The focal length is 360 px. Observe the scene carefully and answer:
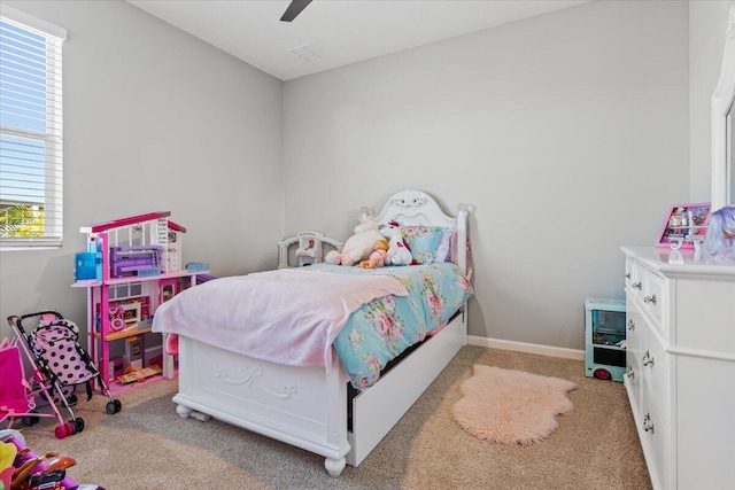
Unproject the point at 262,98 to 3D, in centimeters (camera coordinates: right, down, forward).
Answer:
(-115, -161, 394)

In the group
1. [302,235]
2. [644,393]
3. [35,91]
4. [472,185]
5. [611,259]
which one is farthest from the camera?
[302,235]

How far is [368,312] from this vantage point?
1653mm

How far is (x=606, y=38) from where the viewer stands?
8.82ft

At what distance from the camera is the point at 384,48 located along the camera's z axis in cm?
347

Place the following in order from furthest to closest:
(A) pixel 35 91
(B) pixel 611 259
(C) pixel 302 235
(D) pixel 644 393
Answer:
(C) pixel 302 235, (B) pixel 611 259, (A) pixel 35 91, (D) pixel 644 393

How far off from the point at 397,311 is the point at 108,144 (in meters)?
2.40

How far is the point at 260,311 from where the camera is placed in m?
1.67

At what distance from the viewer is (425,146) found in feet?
11.2

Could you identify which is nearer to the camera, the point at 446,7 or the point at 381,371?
the point at 381,371

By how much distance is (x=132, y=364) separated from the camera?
2.60m

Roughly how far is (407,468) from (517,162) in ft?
8.10

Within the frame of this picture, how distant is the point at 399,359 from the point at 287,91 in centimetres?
348

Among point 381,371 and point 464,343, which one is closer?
point 381,371

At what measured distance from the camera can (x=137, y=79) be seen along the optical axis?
277 centimetres

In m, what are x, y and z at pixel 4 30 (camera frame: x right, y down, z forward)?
(-2.17, -1.28, 2.15)

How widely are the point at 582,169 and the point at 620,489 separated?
7.13 ft

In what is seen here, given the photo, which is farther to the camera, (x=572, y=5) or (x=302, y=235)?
(x=302, y=235)

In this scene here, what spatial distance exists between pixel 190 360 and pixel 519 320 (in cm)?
250

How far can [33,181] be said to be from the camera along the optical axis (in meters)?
2.26

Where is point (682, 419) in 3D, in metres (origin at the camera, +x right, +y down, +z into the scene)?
(0.96, 0.53, 1.10)

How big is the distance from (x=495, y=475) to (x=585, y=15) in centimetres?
321

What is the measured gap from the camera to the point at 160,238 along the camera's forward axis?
264 cm
